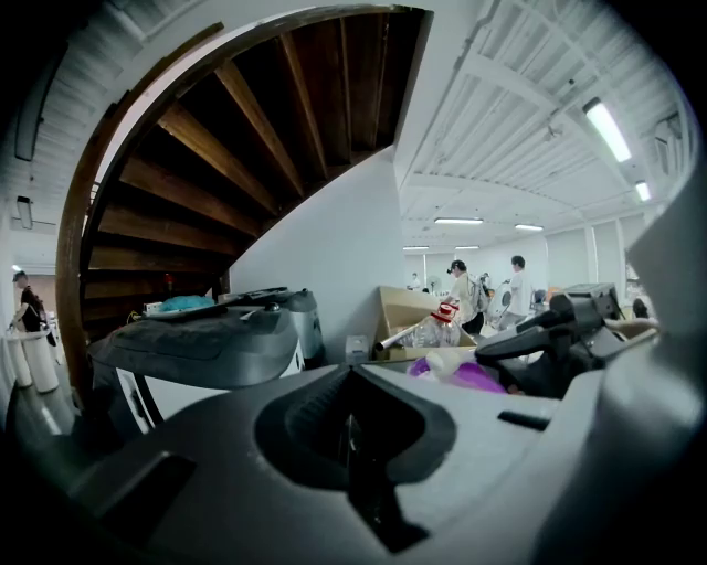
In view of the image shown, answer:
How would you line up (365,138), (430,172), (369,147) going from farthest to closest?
(430,172) → (369,147) → (365,138)

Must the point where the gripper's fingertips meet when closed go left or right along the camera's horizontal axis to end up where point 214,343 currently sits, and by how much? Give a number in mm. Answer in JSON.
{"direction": "left", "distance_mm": 268}

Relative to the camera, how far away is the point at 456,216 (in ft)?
10.821

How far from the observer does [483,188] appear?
202.4 cm

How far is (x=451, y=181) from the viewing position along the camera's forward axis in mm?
1992

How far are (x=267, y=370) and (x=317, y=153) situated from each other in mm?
1293

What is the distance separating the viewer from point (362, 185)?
1.412 meters

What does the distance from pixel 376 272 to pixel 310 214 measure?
2.553 feet

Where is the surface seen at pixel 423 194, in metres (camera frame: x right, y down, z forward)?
(1.258, -1.543, 2.547)

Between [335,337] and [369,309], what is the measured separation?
40.3 cm

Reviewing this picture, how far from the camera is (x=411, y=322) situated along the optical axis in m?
1.249

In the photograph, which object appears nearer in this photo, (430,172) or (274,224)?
(274,224)

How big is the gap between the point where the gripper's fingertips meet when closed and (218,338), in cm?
32.1

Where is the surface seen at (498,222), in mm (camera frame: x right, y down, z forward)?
(3966, -1653, 3454)

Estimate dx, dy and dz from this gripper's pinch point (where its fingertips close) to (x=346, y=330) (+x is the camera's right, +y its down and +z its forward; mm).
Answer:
(-48, 373, 1375)

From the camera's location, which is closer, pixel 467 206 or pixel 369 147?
pixel 369 147

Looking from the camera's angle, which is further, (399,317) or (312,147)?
(399,317)

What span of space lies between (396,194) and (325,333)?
1473mm

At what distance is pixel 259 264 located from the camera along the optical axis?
56.10 inches

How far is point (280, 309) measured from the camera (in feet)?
1.539

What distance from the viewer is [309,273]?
1445 mm

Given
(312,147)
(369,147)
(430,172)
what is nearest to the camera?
(312,147)

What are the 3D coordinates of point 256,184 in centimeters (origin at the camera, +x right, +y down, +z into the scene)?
(-64.2, -67.9, 95.4)

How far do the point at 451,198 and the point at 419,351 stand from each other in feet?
9.994

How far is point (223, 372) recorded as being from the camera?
9.18 inches

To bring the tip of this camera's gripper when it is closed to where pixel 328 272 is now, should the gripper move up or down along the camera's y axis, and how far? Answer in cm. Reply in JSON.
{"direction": "up", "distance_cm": 15.7}

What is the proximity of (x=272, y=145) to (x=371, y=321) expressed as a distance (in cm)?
150.4
